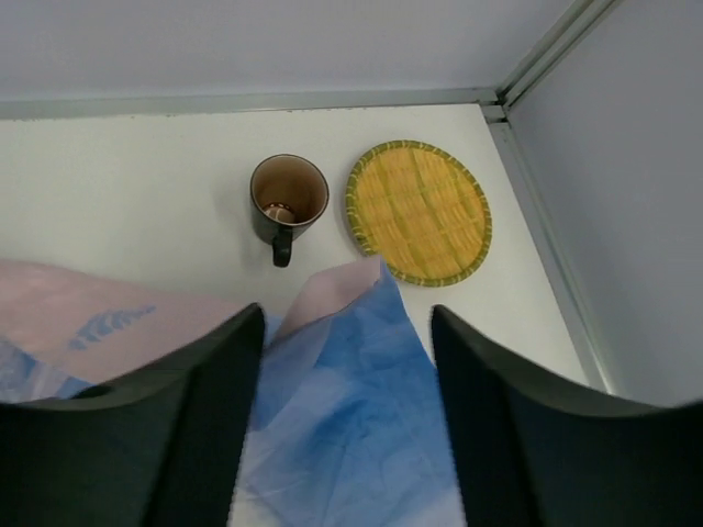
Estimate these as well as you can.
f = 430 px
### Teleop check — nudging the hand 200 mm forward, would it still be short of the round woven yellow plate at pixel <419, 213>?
Yes.

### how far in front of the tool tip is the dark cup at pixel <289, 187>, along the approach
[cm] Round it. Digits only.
24

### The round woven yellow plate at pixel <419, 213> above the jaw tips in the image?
Yes.

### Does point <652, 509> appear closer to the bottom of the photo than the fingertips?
Yes.

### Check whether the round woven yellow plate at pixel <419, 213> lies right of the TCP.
Yes.

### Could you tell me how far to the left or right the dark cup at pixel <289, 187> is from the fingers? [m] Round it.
0.06 left

